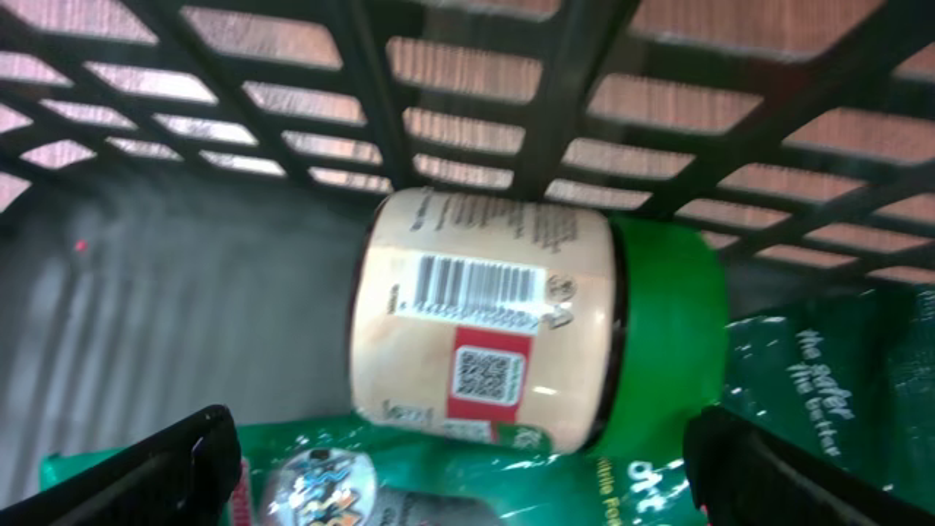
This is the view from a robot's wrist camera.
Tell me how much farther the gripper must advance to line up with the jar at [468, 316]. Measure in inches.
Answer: 0.7 in
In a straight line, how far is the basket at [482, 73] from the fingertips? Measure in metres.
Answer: 0.068 m
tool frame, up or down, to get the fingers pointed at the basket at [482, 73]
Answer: up
